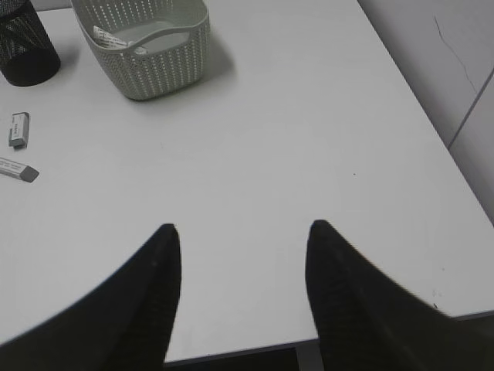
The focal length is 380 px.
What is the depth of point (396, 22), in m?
0.532
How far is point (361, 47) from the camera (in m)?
0.544
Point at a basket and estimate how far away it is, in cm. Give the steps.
Position in the image: (182, 56)
Edges: (92, 50), (208, 50)
Apparent size = 208 - 92 = 116 px
Actual size ≈ 13.7 cm
Distance from the camera = focal length * actual size / apparent size = 380 * 13.7 / 116 = 44.9 cm
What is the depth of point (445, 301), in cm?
33.0
